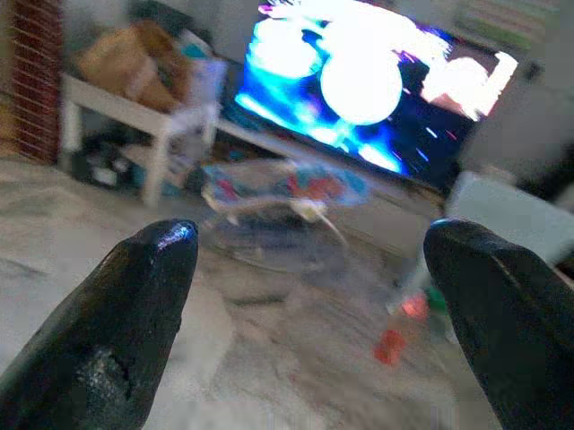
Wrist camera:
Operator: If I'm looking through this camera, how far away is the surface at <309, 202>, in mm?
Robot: 1353 mm.
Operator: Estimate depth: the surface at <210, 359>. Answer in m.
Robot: 1.02 m.
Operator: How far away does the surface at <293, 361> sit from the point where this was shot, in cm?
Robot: 109 cm.
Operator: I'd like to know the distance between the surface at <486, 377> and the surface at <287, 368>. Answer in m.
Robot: 1.07 m.
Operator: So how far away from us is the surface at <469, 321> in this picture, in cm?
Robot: 8 cm.
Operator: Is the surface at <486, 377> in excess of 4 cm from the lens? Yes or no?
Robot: Yes.
